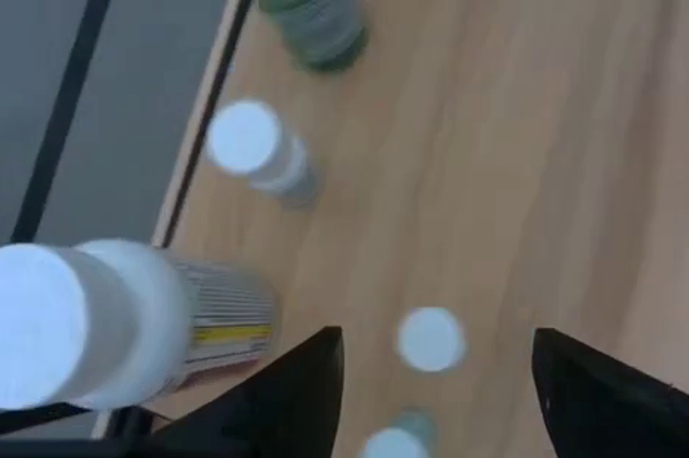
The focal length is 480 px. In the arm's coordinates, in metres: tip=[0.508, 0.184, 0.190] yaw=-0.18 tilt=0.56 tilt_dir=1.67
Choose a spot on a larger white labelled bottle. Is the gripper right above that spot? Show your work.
Larger white labelled bottle: at (59, 327)
Where the gripper would land: (472, 357)
Gap right in the picture ≈ -0.119 m
Gap up in the picture ≈ 0.009 m
Picture right, in the arm's axes = (cos(yaw), sin(yaw)) = (cos(-0.18), sin(-0.18)) = (0.984, -0.179)
Picture up, in the arm's axes = (-sin(yaw), cos(yaw)) = (0.179, 0.984)
Move = gap right × picture right + gap up × picture up = -0.119 × (0.984, -0.179) + 0.009 × (0.179, 0.984) = (-0.115, 0.030) m
New position = tip + move = (0.508, 0.184) + (-0.115, 0.030) = (0.393, 0.214) m
Distance to move = √((-0.115)² + 0.030²) = 0.119 m
Lined up (within 0.02 m)? 0.119 ≥ 0.02, so no
